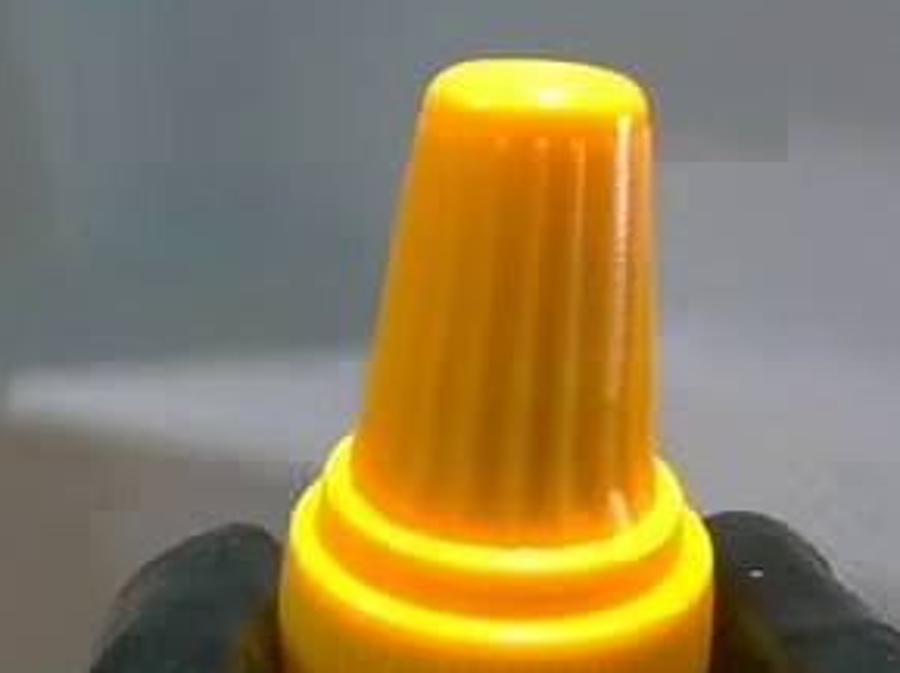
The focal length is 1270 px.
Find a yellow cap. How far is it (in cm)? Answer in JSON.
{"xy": [496, 596], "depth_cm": 7.1}
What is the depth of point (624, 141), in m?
0.067
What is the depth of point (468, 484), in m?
0.071
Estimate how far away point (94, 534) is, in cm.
30.3
